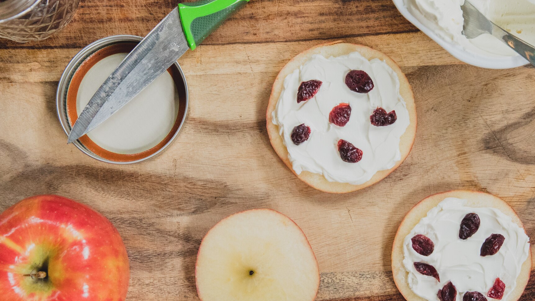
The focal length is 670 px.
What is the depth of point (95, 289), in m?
0.343
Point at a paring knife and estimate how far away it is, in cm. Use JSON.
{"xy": [204, 13], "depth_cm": 36.5}
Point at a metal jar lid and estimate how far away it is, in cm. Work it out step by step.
Location: (75, 81)
Endpoints: (61, 74), (176, 135)
Span in pixels = √((176 − 61)² + (135 − 74)²) = 130 px
Actual span ≈ 7.3 cm
Depth = focal length × actual span / span in pixels = 670 × 7.3 / 130 = 37.6 cm
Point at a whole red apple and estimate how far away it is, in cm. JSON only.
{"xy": [47, 276], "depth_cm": 34.7}
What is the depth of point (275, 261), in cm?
38.0
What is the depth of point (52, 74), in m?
0.386
